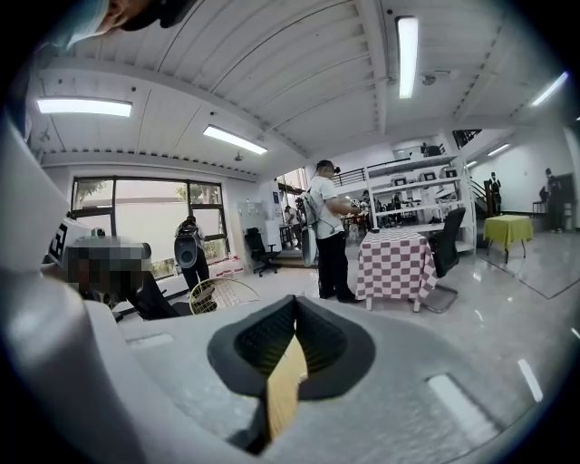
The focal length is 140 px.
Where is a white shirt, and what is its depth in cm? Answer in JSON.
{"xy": [329, 225], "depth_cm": 145.9}
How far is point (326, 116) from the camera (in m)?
2.13
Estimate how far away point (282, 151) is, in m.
3.32
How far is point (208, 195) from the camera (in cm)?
362.8
